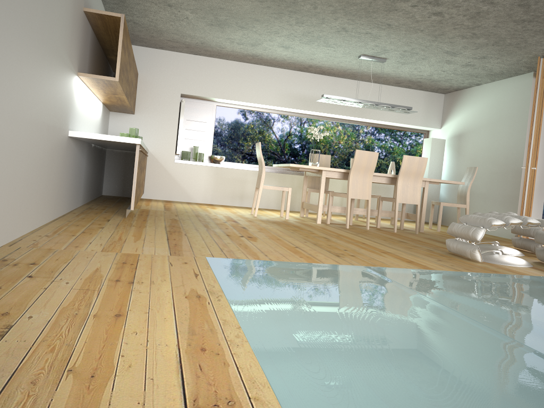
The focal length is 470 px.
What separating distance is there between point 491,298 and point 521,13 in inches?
135

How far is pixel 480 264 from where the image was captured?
398cm

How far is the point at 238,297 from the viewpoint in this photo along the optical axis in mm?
2129

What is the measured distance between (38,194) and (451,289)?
9.62 ft

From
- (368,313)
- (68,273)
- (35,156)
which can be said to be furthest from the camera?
(35,156)

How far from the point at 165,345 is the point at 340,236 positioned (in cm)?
375

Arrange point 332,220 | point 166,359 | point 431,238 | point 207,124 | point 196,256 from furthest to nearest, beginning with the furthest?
point 207,124, point 332,220, point 431,238, point 196,256, point 166,359

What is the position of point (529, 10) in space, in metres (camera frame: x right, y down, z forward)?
(2.54, -1.77, 4.65)

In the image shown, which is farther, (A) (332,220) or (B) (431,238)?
(A) (332,220)

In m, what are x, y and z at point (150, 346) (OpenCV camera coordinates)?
(-0.37, 0.48, 1.45)

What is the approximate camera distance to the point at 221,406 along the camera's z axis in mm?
1124

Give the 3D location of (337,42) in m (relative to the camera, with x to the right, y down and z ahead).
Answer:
(0.88, -1.98, 6.33)

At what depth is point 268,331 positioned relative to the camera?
67.0 inches

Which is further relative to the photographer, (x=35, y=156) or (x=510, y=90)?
(x=510, y=90)

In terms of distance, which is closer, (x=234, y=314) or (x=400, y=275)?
(x=234, y=314)

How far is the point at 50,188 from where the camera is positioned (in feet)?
12.7

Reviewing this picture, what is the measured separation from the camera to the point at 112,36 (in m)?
5.39

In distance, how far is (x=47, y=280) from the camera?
210cm

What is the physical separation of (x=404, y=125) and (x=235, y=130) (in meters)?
3.21

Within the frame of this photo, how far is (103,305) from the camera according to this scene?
181 centimetres

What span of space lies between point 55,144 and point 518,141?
6250mm

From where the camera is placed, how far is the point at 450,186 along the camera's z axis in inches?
334

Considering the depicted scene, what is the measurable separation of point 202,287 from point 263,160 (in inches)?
168
